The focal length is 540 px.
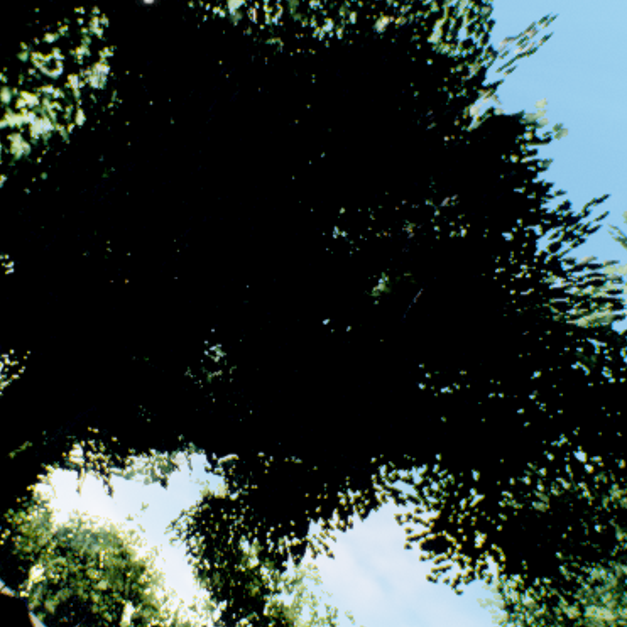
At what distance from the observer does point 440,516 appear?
18.9 meters

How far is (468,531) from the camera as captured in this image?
18.2m

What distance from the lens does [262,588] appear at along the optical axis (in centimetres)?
3710

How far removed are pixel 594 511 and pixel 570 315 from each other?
23.8ft

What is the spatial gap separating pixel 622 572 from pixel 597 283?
11618mm

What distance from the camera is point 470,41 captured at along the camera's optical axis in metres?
17.1

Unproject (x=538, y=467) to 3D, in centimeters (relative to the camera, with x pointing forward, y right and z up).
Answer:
(1870, 703, -496)

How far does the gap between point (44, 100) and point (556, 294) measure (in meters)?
15.4

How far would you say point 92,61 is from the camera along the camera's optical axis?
12455mm

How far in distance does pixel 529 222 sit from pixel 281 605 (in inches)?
1276

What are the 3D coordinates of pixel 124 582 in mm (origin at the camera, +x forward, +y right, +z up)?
(65703, -24278, -34180)

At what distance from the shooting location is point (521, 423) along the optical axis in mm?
18844

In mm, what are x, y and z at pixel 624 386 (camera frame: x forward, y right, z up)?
(16113, 8227, -1973)

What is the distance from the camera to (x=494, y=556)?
1750 cm

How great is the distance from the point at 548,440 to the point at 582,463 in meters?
1.15

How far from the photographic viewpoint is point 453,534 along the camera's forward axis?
18.3 meters

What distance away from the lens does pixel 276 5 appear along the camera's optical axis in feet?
53.7
